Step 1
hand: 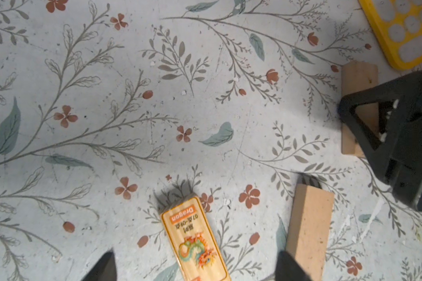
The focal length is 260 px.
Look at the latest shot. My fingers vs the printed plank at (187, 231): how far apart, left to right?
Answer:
left 3 mm
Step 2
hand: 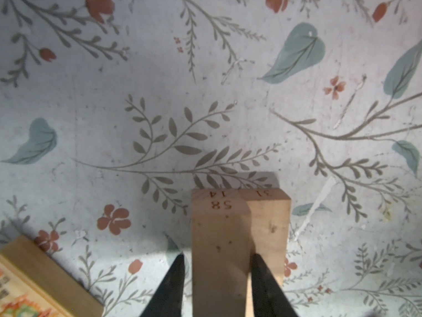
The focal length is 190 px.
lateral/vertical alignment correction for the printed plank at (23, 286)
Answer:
left 92 mm and down 3 mm
